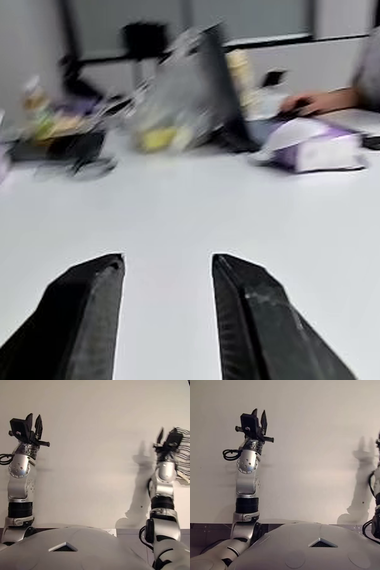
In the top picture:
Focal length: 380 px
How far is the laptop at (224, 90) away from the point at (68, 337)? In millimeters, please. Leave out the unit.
805
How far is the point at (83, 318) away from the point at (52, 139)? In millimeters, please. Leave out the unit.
925
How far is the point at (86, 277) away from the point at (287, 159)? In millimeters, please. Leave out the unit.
614
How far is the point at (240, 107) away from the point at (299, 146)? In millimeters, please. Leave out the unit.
216
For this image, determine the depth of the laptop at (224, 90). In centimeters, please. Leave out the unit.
82.8
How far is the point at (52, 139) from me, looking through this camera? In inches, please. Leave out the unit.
36.4
